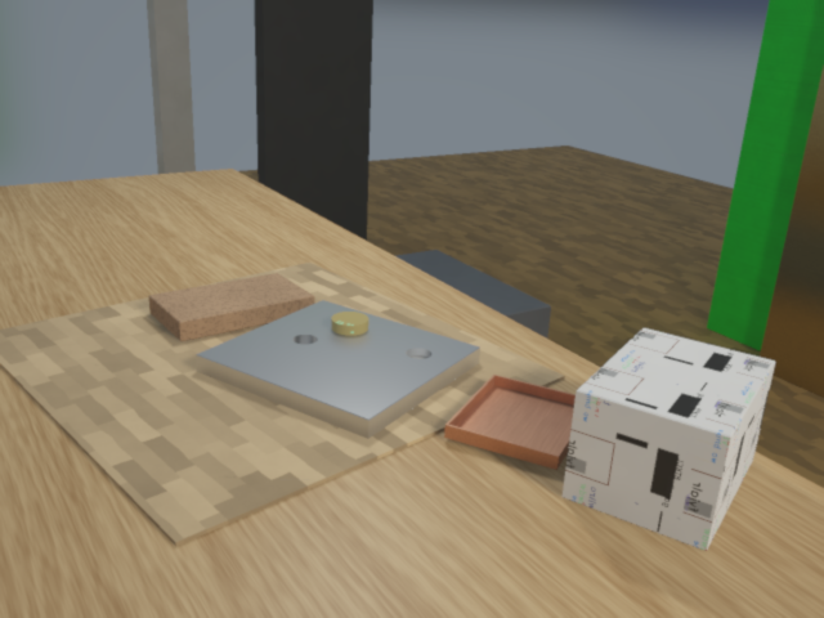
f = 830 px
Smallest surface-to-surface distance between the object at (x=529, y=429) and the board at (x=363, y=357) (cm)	2.8
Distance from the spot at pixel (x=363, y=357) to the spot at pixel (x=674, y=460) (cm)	25.6
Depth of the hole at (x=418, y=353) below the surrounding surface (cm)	0.6
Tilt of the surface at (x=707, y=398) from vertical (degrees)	90
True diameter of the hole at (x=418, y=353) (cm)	2.0
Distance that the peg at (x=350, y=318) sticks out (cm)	0.9
